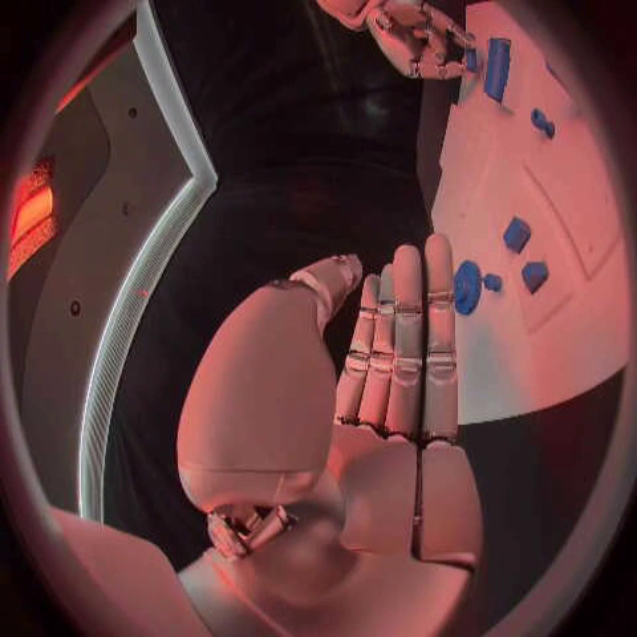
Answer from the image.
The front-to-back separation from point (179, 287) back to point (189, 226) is 11.0 inches.
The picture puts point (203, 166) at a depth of 53.4 inches.
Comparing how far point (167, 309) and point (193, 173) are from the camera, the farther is point (193, 173).
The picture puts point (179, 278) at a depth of 42.5 inches.
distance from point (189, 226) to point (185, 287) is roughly 26.0 inches
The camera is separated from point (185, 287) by 40.2 inches.
